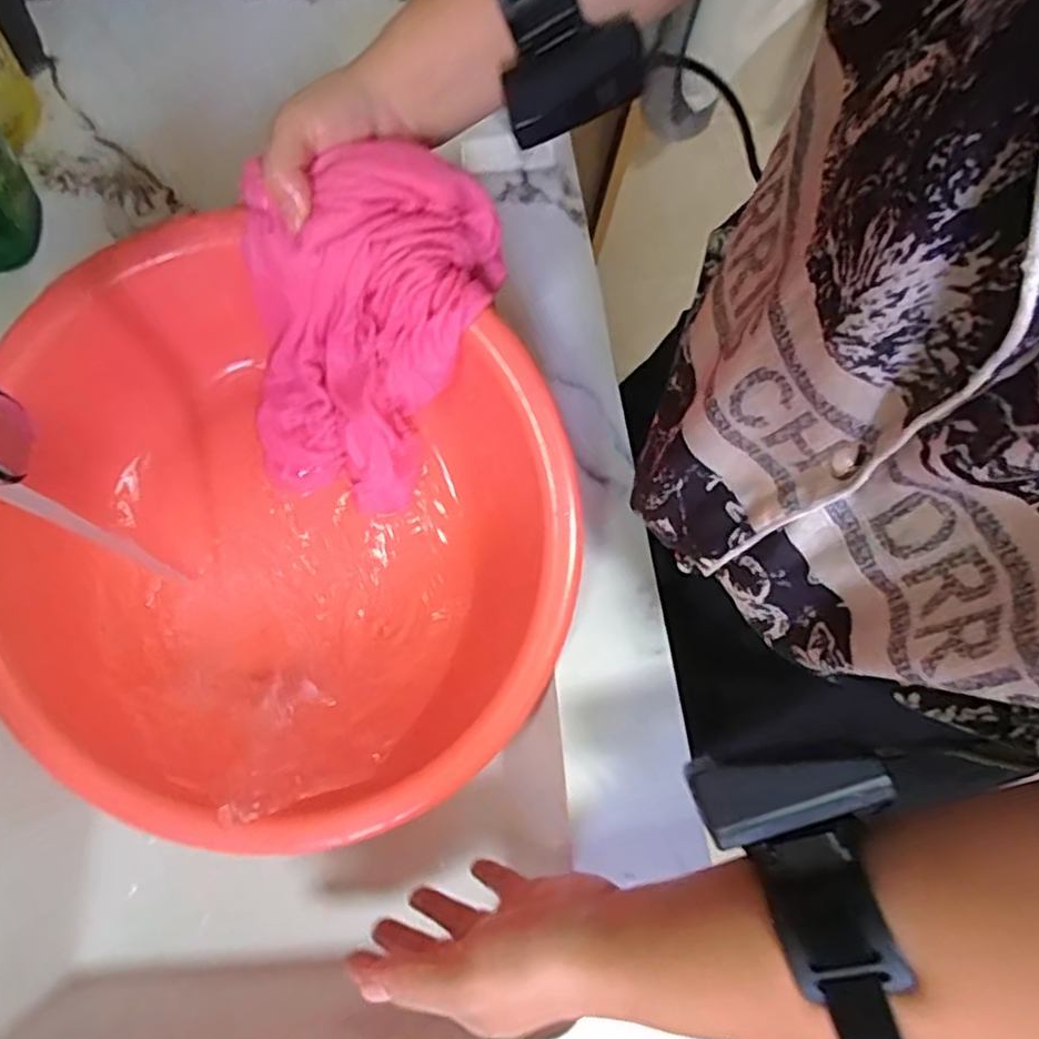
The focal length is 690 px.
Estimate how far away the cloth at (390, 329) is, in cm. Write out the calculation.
Edges: (373, 139), (373, 516)
Actual span ≈ 23.3 cm
Span in the image = 516 - 139 = 377 px
Distance = focal length · actual span / span in the image = 690 · 23.3 / 377 = 42.6 cm
